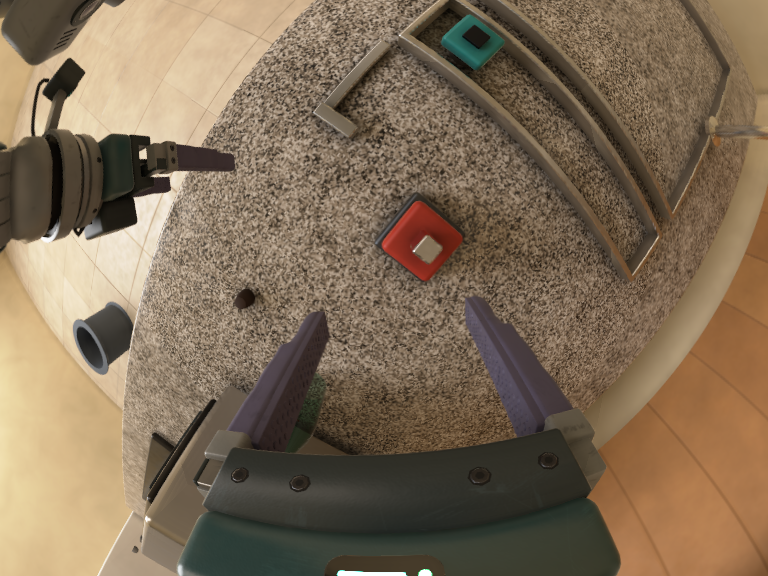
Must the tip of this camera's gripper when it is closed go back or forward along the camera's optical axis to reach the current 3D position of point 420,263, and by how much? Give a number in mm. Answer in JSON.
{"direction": "forward", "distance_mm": 185}

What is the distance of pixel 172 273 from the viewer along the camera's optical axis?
419 mm

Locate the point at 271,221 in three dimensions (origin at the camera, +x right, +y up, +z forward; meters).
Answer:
(-0.163, 0.096, 0.391)

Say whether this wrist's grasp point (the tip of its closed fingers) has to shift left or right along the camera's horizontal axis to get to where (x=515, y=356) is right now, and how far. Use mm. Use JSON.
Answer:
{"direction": "right", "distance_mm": 42}

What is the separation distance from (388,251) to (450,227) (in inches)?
3.19

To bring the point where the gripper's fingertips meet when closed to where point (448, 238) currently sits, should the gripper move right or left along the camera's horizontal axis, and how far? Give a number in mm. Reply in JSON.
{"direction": "right", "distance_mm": 71}

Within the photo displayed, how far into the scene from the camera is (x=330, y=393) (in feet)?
1.616

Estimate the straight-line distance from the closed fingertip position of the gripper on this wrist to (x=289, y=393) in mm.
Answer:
82

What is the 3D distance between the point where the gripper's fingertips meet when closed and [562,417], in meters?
0.112

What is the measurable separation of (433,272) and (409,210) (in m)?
0.082

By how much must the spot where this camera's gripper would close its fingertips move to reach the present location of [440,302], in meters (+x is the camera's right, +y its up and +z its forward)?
(0.078, -0.005, 0.263)

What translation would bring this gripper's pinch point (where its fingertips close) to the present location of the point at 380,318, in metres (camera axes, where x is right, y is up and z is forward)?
(-0.012, -0.029, 0.273)

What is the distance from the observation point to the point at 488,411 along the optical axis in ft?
1.663

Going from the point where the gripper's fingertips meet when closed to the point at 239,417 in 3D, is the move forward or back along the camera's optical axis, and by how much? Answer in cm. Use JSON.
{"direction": "back", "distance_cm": 8.4}

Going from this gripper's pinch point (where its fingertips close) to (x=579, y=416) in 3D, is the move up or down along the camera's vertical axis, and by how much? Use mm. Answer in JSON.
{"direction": "down", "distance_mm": 19}

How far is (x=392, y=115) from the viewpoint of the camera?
0.341 meters

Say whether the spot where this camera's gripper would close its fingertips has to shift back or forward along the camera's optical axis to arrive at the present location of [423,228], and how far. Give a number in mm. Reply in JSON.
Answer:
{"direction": "forward", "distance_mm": 171}

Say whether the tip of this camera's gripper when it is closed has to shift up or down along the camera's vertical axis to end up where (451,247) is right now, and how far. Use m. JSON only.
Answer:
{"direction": "up", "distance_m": 0.066}

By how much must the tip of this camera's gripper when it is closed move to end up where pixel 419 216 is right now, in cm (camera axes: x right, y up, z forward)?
(3.5, 10.1, 16.6)

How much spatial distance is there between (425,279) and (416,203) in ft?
0.311
